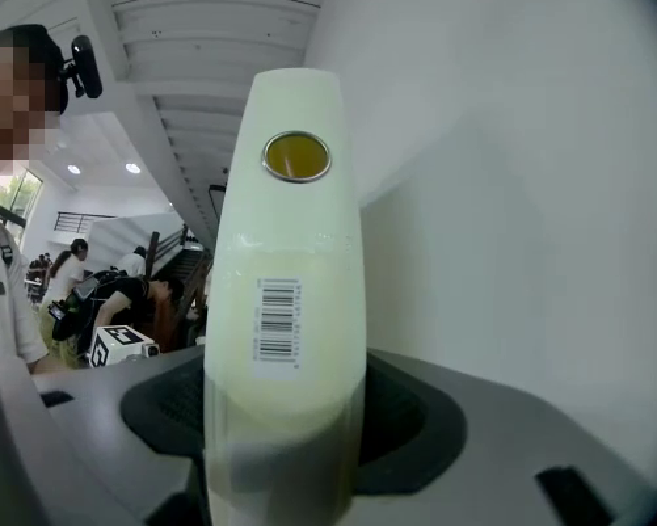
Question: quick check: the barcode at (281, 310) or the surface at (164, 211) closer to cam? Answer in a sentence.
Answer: From the camera's viewpoint, the closer of the barcode at (281, 310) and the surface at (164, 211) is the barcode at (281, 310).

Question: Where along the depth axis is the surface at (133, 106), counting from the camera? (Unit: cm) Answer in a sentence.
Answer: The distance between the lens and the surface at (133, 106) is 75.6 centimeters.

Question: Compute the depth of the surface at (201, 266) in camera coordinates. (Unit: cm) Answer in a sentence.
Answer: The z-distance from the camera to the surface at (201, 266) is 388.9 centimeters.

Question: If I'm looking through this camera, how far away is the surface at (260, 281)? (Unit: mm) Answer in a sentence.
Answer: The surface at (260, 281) sits 76 millimeters from the camera.

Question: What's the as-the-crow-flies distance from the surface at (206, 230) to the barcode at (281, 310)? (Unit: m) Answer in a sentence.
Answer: As the crow flies, the surface at (206, 230) to the barcode at (281, 310) is 4.322 meters.

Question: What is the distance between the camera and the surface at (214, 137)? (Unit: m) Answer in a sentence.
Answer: The range from the camera to the surface at (214, 137) is 1.460 meters.

